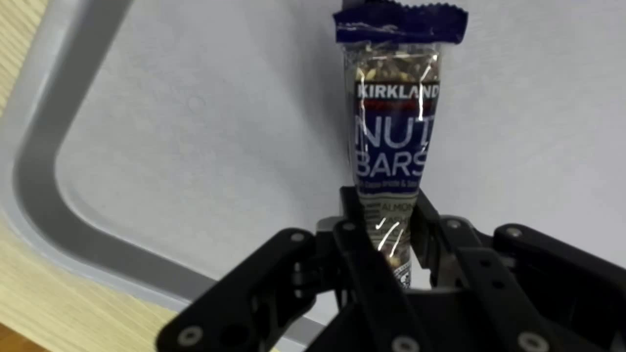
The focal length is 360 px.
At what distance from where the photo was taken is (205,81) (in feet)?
0.548

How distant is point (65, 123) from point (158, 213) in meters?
0.063

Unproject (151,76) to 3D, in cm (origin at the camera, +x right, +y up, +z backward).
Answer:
(-7.5, 4.4, -16.4)

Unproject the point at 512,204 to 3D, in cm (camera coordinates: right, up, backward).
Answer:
(12.3, -2.0, -22.3)

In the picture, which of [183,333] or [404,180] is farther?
[404,180]

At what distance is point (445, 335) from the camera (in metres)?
0.079

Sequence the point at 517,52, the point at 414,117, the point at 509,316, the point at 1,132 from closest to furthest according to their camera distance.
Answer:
the point at 509,316
the point at 414,117
the point at 1,132
the point at 517,52

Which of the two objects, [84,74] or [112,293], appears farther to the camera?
[112,293]

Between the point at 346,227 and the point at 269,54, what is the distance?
90 mm

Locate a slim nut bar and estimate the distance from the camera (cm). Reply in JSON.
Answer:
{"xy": [393, 137], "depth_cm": 12.5}

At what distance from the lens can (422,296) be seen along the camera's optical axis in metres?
0.092

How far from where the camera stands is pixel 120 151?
0.585 ft

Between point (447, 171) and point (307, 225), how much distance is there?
8.7 centimetres

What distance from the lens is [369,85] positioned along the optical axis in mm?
117

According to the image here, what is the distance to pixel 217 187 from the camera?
0.194 meters

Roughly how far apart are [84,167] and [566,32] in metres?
0.249

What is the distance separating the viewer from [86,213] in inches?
7.59

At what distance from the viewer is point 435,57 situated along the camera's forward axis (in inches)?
4.48
